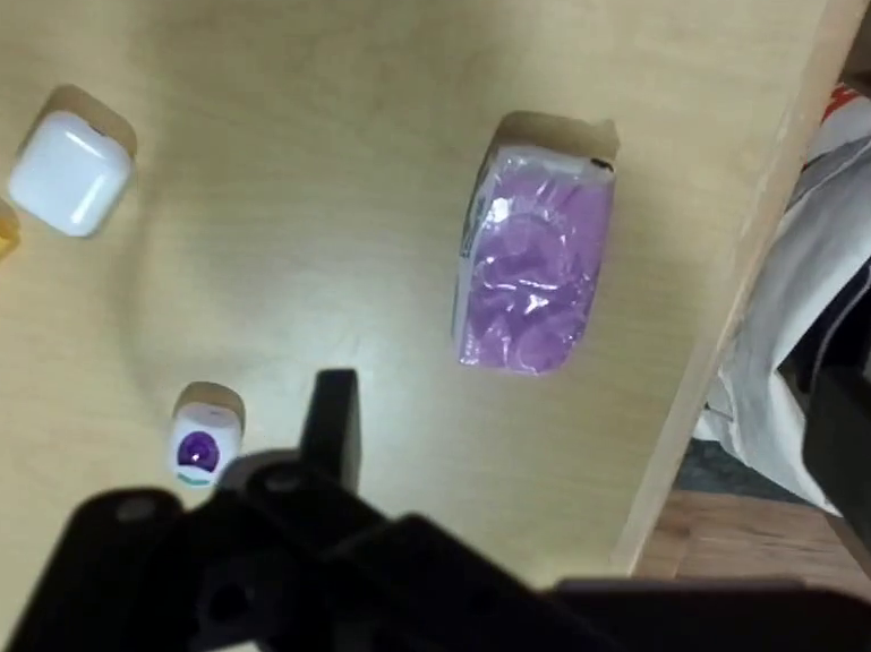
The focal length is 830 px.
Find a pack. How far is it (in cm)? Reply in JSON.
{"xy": [537, 265], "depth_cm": 39.6}
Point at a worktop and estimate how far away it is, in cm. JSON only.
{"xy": [301, 13], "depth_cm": 36.7}
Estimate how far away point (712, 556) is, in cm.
151.6
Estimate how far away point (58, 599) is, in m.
0.09
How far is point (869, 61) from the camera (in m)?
1.11
